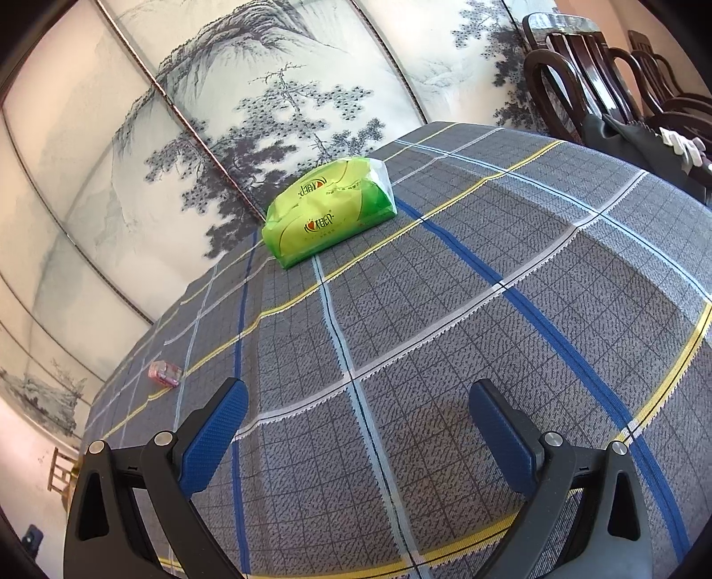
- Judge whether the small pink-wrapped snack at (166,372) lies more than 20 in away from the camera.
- no
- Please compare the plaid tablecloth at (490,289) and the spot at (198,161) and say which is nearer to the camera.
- the plaid tablecloth at (490,289)
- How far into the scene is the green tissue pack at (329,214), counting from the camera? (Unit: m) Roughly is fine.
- roughly 0.25 m
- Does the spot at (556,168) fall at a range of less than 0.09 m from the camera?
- no
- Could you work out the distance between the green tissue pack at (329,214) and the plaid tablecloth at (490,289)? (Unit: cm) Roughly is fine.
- roughly 16 cm
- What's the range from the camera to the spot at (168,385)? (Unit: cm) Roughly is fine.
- roughly 26 cm
